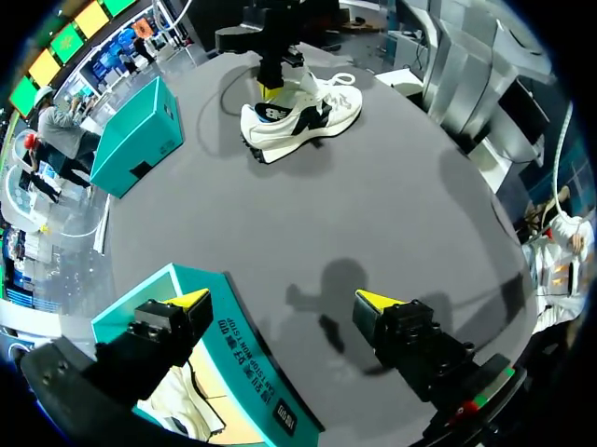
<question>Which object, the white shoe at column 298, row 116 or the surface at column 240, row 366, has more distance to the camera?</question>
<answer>white shoe at column 298, row 116</answer>
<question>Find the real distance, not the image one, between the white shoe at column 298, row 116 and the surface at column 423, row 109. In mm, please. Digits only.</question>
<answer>748</answer>
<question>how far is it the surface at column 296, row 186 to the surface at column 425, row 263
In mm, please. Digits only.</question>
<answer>278</answer>
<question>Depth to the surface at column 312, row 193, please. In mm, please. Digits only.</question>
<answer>357</answer>
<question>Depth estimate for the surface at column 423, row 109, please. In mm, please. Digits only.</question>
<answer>644</answer>
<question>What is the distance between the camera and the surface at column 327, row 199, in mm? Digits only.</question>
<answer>348</answer>
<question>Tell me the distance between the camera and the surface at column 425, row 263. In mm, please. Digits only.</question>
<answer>282</answer>
